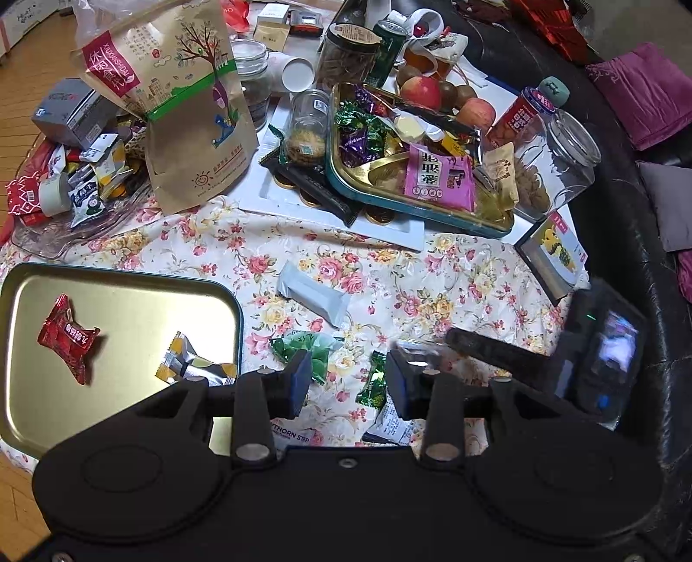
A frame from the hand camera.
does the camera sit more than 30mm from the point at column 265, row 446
yes
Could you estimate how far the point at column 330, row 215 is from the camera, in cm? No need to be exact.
37cm
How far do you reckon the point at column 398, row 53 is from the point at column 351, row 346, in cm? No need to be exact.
45cm
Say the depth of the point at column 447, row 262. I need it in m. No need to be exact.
0.40m
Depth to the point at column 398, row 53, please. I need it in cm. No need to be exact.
42cm
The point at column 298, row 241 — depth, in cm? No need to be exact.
36cm
